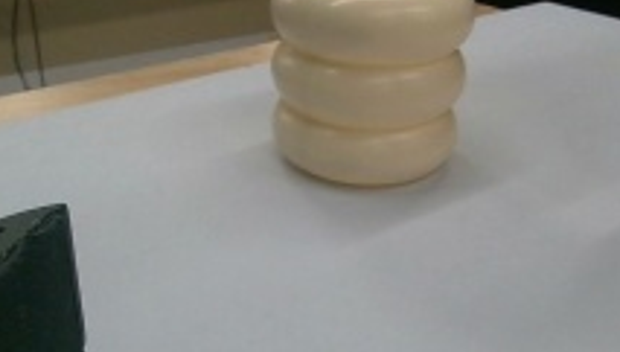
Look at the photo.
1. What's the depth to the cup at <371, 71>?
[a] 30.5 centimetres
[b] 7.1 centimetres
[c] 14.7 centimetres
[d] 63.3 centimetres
[a] 30.5 centimetres
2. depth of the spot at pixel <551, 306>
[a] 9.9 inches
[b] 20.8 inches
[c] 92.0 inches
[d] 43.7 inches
[a] 9.9 inches
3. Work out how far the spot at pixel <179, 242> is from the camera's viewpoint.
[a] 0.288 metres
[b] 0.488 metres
[a] 0.288 metres
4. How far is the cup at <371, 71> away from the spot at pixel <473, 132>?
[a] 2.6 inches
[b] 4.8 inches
[b] 4.8 inches
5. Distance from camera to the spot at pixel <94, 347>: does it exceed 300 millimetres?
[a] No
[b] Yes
[a] No
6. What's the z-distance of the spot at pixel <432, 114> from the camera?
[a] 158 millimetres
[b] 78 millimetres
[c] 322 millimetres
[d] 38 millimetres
[c] 322 millimetres
